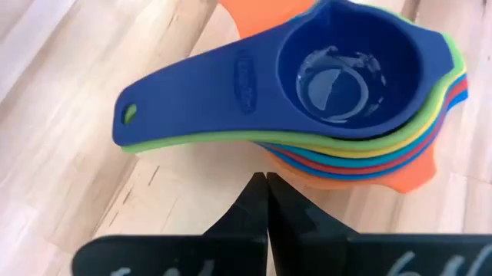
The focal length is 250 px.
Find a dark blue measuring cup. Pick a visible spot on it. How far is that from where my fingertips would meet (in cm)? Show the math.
Where the fingertips would meet: at (267, 182), depth ≈ 10.9 cm
Dark blue measuring cup: at (334, 76), depth ≈ 9.7 cm
Forward = object depth − fingertip depth = 9.7 − 10.9 = -1.2 cm
Right of the fingertips ≈ 2.5 cm
Down from the fingertips ≈ -4.4 cm
Total distance = √(forward² + right² + down²) = √((-1.2)² + 2.5² + (-4.4)²) = 5.2 cm
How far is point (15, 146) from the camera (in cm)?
19.0
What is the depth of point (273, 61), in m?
0.09
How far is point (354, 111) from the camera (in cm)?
9.2
